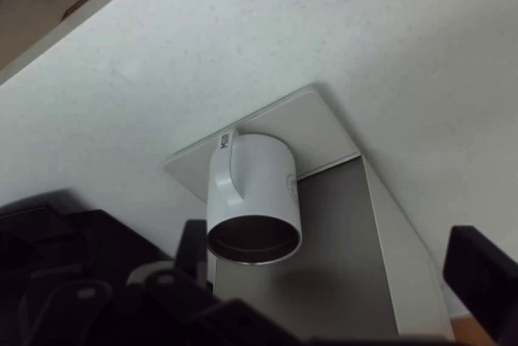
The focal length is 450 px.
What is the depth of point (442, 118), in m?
0.435
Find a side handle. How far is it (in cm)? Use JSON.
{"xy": [221, 175], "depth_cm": 35.6}
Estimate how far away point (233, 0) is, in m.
0.347
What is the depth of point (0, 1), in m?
0.976
